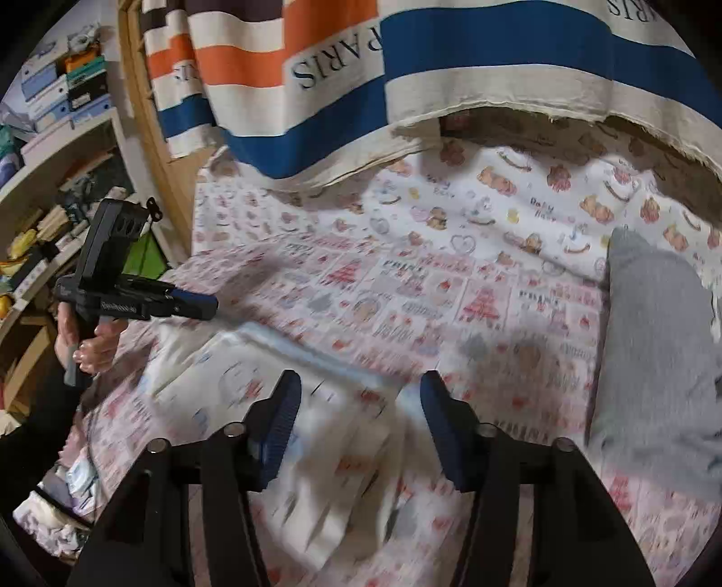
**how far the point at (215, 196) from the point at (422, 265)
A) 33.7 cm B) 83.5 cm C) 131.4 cm D) 53.1 cm**
D

**How far is the point at (517, 350) from the point at (398, 458)?
A) 14.6 cm B) 21.8 cm**
A

**Which is closer to the camera if you compare the point at (249, 151) and the point at (438, 349)?
A) the point at (249, 151) B) the point at (438, 349)**
B

**What depth does the camera see the point at (398, 458) at?
A) 17.2 cm B) 35.4 cm**
A

**The point at (517, 350) closer than the point at (422, 265)?
A) Yes B) No**
A

**In this picture, how far from the camera is the point at (445, 345)?
A) 38.7 cm B) 24.6 cm**
B

**Estimate how far from the lens the point at (215, 196) is.
A) 56.8 cm B) 27.1 cm**
A

**Measure how far the point at (445, 345) and the point at (249, 151) are from each other.
A) 69.4 cm B) 34.5 cm**
B

